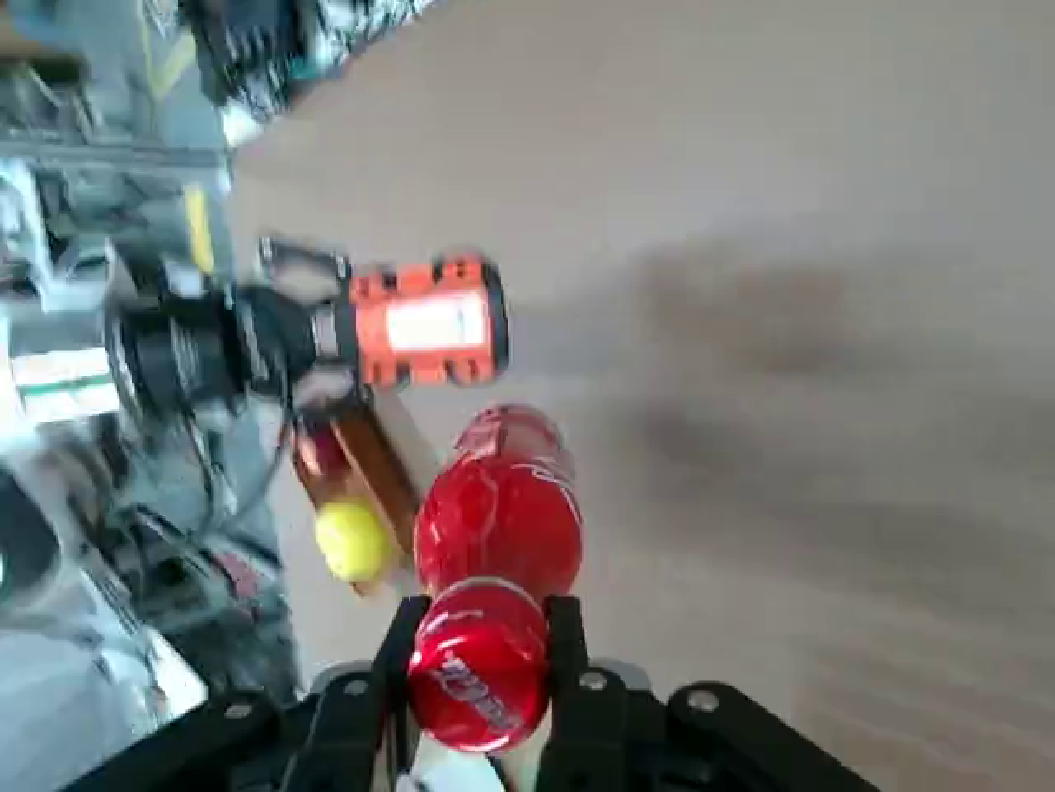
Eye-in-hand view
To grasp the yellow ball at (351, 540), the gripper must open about 3.6 inches.
